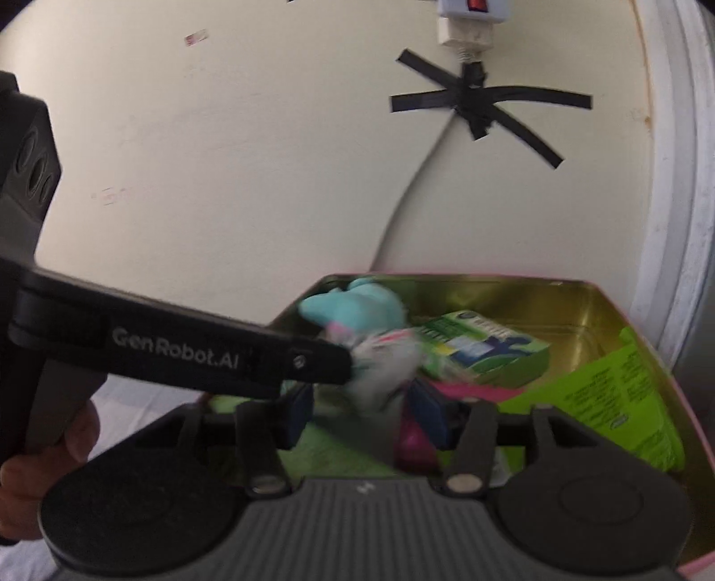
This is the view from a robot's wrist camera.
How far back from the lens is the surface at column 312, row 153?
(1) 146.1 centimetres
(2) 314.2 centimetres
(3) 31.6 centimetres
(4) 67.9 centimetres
(3)

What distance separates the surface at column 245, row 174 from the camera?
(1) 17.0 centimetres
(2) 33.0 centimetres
(2)

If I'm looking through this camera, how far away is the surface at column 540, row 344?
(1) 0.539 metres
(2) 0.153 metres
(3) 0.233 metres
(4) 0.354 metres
(3)

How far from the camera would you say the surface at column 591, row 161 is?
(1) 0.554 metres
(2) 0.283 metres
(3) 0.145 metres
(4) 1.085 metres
(2)

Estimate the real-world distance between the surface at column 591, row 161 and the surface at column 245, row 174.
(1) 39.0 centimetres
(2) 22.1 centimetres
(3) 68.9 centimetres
(1)

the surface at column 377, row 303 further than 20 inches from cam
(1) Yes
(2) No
(2)

